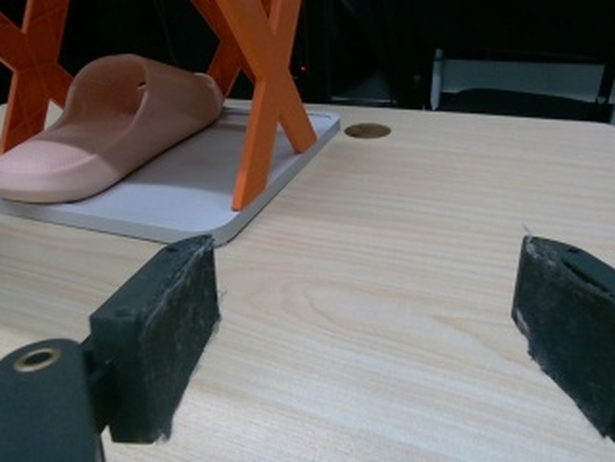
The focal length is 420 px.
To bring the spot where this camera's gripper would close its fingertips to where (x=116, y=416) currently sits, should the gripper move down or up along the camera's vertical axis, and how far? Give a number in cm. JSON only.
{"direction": "down", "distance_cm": 2.3}

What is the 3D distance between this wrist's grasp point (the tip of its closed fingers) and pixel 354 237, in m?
0.160

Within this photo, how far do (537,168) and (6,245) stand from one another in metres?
0.403

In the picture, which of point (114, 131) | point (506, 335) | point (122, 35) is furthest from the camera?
point (122, 35)

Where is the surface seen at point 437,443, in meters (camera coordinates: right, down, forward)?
(0.048, 0.079, 0.151)

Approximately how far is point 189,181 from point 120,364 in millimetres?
281

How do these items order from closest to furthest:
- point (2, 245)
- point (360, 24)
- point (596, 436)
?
point (596, 436)
point (2, 245)
point (360, 24)

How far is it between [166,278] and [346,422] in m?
0.115

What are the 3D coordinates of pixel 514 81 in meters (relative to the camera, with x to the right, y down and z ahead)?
(0.846, -0.610, 1.662)

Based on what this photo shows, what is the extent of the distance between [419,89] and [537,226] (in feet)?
6.452

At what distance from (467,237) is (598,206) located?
4.21 inches

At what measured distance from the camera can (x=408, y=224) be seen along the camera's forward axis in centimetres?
28.0

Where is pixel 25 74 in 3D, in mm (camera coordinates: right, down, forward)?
(-243, -136, 371)

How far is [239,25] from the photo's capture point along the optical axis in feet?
0.822

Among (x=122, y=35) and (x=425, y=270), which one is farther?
(x=122, y=35)

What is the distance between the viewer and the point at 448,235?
265 millimetres

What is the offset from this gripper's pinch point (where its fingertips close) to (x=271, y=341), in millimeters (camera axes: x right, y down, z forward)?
(-31, 46, 89)

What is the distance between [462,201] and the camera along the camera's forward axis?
0.302m

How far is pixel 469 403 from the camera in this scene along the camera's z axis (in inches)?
6.46

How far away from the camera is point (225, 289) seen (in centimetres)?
23.5

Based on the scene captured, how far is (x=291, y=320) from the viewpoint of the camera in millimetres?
211

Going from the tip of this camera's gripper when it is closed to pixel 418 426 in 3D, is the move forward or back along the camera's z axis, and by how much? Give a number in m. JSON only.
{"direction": "forward", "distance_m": 0.046}

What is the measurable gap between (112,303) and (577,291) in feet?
0.262

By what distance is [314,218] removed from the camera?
0.967ft

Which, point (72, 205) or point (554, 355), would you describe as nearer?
point (554, 355)

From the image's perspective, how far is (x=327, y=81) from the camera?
5.916 feet
